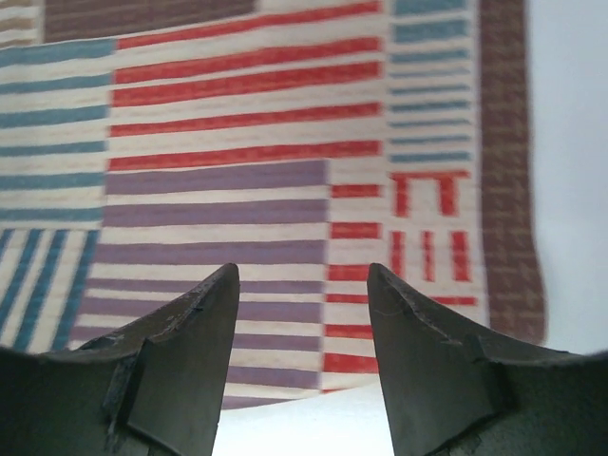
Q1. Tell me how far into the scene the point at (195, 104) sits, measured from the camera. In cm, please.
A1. 26.2 cm

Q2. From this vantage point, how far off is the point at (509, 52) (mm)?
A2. 220 mm

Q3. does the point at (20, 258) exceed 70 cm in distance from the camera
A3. No

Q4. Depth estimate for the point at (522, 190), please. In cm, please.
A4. 21.4 cm

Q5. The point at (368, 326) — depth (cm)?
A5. 22.6 cm

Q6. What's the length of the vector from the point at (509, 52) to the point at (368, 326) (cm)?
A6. 18.5 cm

